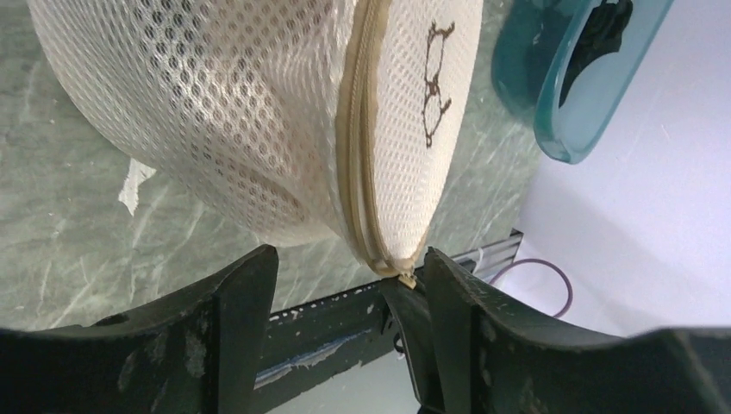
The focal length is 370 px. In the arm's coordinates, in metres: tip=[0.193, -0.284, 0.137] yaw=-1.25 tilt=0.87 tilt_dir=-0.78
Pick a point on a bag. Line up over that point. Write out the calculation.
Bag: pixel (176, 68)
Going straight down, the gripper lands at: (304, 224)
Offset right in the image ≈ -0.034 m
Offset up in the image ≈ 0.069 m
Image right, in the arm's axes = (cos(yaw), sin(yaw)) = (cos(-1.25), sin(-1.25)) = (0.315, -0.949)
Image up, in the arm's axes = (-sin(yaw), cos(yaw)) = (0.949, 0.315)
Move = offset right * image right + offset up * image up = -0.034 * (0.315, -0.949) + 0.069 * (0.949, 0.315) = (0.055, 0.054) m
New position = tip + move = (0.193, -0.284) + (0.055, 0.054) = (0.248, -0.230) m
Length of the move = sqrt(0.055^2 + 0.054^2) = 0.077 m
Lined up to begin with (within 0.02 m)? 0.077 >= 0.02, so no
